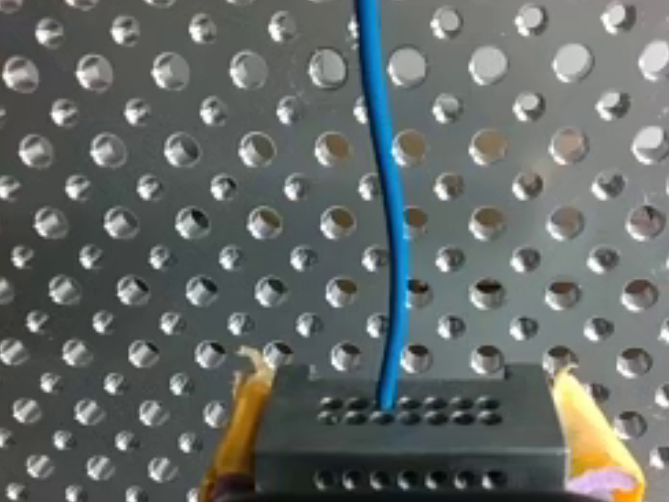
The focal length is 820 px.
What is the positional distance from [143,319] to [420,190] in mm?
89

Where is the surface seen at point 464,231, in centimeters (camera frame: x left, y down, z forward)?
(-3.4, -0.5, 21.7)

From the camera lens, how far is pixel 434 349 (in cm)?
23.0

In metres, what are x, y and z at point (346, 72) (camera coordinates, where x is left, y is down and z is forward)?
(-0.003, -0.045, 0.209)

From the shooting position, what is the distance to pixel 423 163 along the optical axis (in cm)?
21.3

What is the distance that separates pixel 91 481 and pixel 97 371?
40 mm

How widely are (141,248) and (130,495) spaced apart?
0.086 m

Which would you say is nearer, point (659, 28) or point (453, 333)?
point (659, 28)

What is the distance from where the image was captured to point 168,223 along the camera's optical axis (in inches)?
9.08

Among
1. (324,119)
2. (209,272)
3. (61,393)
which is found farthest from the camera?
(61,393)

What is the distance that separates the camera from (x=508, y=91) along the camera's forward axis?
203mm

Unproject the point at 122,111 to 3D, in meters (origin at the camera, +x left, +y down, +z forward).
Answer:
(0.055, -0.036, 0.222)

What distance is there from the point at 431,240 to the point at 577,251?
0.038 metres

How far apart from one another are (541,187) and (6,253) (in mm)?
150

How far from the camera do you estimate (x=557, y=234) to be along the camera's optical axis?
21.5 centimetres

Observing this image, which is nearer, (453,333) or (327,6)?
(327,6)

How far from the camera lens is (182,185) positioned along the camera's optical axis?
226 mm

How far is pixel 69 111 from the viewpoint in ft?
0.745

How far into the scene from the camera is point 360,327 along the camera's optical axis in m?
0.231

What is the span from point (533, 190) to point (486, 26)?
4.3 centimetres

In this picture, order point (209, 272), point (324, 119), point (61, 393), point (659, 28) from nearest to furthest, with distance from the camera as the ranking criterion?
point (659, 28)
point (324, 119)
point (209, 272)
point (61, 393)

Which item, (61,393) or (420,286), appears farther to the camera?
(61,393)

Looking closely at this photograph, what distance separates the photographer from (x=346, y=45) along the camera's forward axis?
0.677 ft
